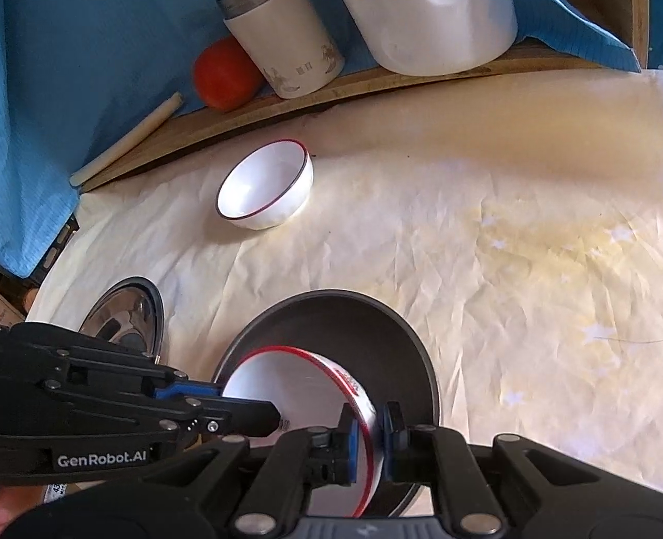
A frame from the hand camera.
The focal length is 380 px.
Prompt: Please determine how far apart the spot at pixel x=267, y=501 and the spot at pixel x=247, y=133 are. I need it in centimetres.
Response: 40.3cm.

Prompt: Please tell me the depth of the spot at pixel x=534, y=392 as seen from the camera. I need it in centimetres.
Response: 16.5cm.

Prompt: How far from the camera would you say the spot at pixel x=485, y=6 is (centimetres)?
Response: 18.3cm.

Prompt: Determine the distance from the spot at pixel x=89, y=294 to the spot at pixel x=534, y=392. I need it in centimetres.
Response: 49.0cm.

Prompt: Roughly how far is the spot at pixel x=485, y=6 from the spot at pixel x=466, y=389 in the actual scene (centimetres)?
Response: 22.9cm.

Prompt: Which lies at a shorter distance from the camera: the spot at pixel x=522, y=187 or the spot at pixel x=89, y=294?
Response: The spot at pixel x=522, y=187.

